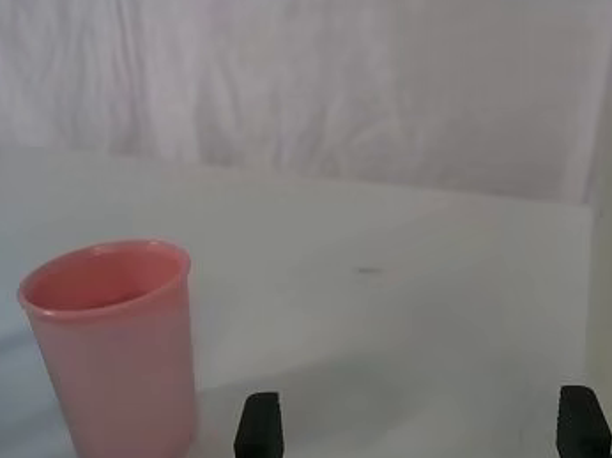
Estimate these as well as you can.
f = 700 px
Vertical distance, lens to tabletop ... 8.2in
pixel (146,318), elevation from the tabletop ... 2.9in
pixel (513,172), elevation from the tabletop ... 0.0in
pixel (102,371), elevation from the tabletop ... 2.2in
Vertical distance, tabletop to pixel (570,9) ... 5.8in
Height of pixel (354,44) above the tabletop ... 4.6in
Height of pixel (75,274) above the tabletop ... 3.0in
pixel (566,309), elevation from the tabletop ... 0.0in
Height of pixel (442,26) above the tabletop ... 5.2in
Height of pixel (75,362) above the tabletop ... 2.4in
